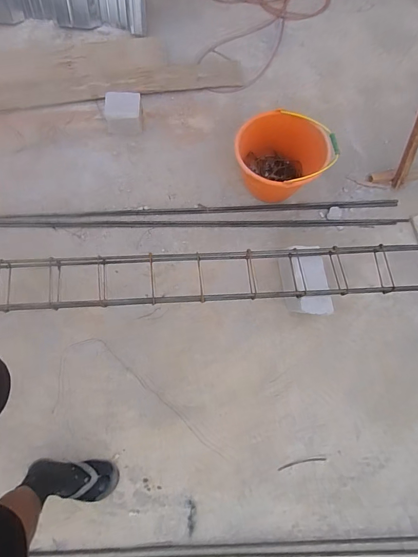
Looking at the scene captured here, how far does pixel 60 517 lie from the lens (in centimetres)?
111.9

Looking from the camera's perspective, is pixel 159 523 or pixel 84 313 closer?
pixel 159 523

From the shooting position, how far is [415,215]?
1431mm

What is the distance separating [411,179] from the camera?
1459mm

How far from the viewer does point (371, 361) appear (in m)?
1.295

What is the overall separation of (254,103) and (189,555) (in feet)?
5.547

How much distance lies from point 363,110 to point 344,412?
48.98 inches

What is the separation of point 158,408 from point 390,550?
802 mm

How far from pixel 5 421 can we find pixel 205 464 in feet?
2.166

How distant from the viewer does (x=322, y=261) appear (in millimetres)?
1161

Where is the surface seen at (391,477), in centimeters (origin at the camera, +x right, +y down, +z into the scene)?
(56.9, 61.7, 120.0)

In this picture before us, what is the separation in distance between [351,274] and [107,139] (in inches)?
45.56

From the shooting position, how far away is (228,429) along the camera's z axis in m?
1.199

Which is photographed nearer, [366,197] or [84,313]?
[84,313]

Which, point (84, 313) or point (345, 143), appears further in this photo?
point (345, 143)

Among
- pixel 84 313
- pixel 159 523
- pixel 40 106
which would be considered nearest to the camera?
pixel 159 523

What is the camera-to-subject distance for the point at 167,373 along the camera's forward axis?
4.172 feet

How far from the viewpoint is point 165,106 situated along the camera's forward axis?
151.7 centimetres

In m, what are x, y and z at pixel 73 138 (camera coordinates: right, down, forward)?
(-0.624, -0.645, 1.539)

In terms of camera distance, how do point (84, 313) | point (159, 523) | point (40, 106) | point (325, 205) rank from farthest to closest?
point (40, 106) → point (325, 205) → point (84, 313) → point (159, 523)

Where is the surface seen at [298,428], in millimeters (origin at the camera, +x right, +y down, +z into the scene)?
(287, 478, 1209)

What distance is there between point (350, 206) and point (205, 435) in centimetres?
102.6

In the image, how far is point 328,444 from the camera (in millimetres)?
1212
